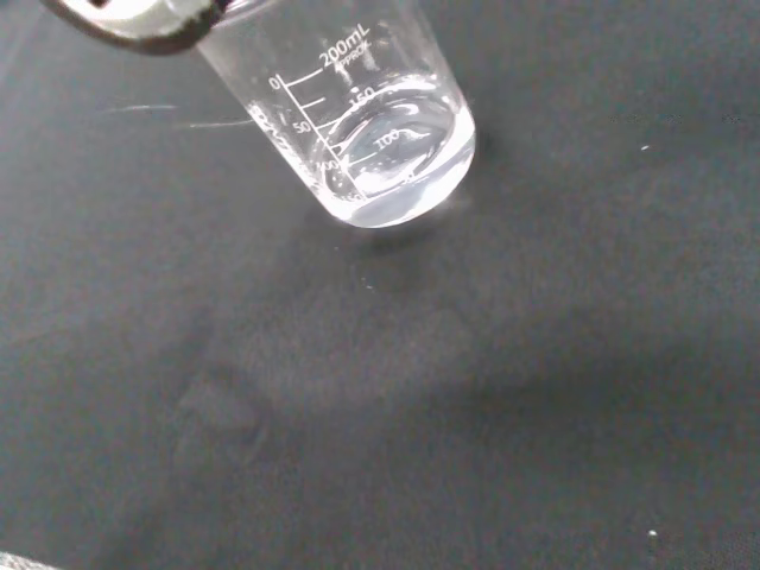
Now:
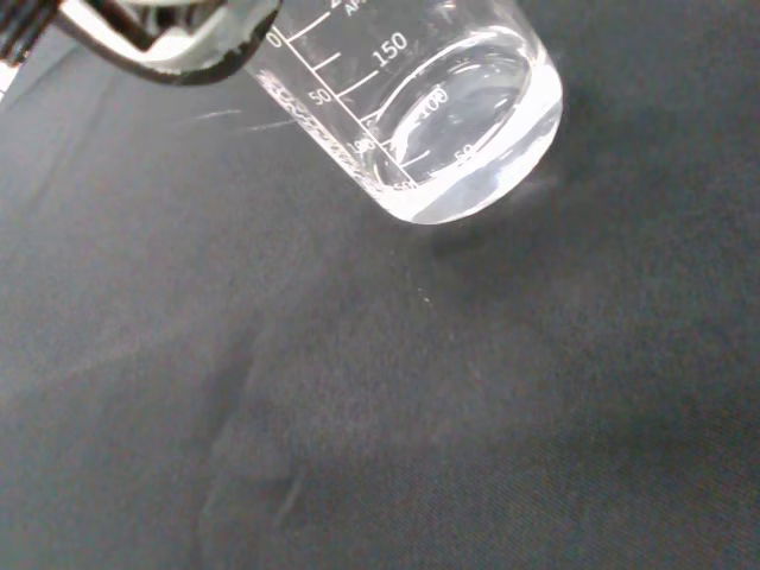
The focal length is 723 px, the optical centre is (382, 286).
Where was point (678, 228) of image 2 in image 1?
[559, 245]
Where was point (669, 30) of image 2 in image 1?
[555, 94]
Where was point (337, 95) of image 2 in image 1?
[316, 126]
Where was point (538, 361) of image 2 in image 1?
[459, 336]
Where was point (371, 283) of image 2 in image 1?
[319, 272]
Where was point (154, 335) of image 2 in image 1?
[105, 308]
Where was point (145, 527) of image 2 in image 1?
[117, 470]
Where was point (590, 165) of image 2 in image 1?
[497, 192]
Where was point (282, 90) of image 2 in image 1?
[269, 117]
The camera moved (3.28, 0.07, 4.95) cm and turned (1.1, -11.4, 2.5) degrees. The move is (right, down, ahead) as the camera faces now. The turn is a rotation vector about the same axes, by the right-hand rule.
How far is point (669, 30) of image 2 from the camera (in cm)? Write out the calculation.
Match in image 1: (555, 94)
Lens distortion: small
Without the rotation = (555, 94) rotated by (-1.1, 11.4, -2.5) degrees = (706, 85)
Parallax in y = 85 - 30 = 55 px
Pixels from centre = 85 - 286 = -201 px
Depth = (focal length · move down - pixels from centre · move ahead) / parallax = (723 · 0.07 - (-201) · 4.95) / 55 = (50.61 - (-994.95)) / 55 = 1045.56 / 55 = 19.0 cm
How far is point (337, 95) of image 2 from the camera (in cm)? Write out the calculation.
Match in image 1: (316, 126)
Lens distortion: small
Without the rotation = (316, 126) rotated by (-1.1, 11.4, -2.5) degrees = (454, 140)
Parallax in x = 454 - 337 = 117 px
Pixels from centre = 454 - 382 = 72 px
Depth = (focal length · move right - pixels from centre · move ahead) / parallax = (723 · 3.28 - 72 · 4.95) / 117 = (2371.44 - 356.4) / 117 = 2015.04 / 117 = 17.2 cm
